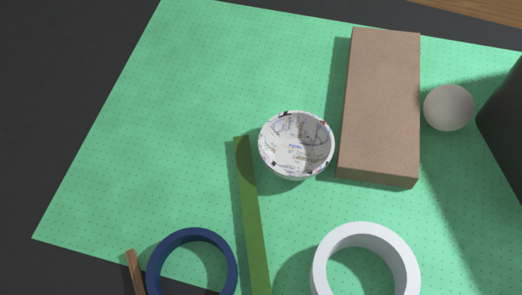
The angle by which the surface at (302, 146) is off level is 0 deg.
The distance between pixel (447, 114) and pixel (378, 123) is 77 millimeters.
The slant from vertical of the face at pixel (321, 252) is 90 deg.
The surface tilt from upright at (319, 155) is 41 deg.
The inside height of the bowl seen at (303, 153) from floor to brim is 34 millimeters.
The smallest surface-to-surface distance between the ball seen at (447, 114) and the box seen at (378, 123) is 5 millimeters.
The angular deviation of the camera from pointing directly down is 29 deg.
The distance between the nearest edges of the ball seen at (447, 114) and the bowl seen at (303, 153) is 120 millimeters.
